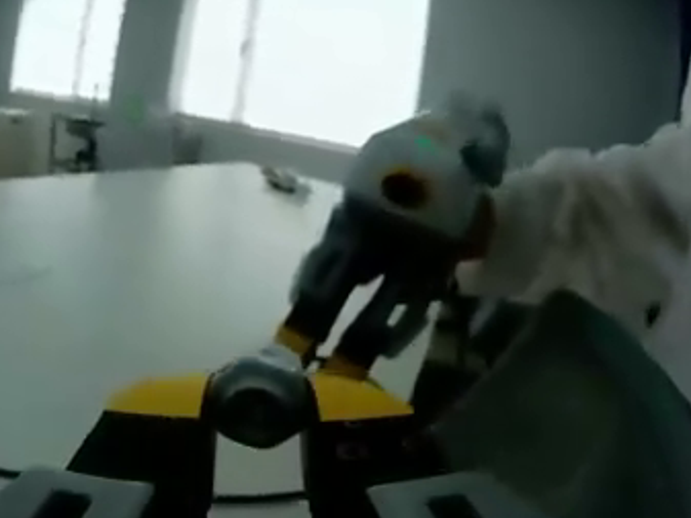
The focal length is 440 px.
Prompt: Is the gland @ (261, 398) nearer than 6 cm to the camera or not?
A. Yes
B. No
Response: B. No

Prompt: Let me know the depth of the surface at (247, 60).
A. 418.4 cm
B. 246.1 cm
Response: B. 246.1 cm

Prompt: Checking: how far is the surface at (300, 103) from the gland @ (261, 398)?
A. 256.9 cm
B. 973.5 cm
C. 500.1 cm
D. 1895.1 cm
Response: A. 256.9 cm

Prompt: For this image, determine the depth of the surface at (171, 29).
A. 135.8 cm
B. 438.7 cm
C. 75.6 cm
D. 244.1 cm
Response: D. 244.1 cm

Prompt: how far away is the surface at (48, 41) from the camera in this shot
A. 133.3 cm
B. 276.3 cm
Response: B. 276.3 cm

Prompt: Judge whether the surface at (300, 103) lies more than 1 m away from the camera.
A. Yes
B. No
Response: A. Yes

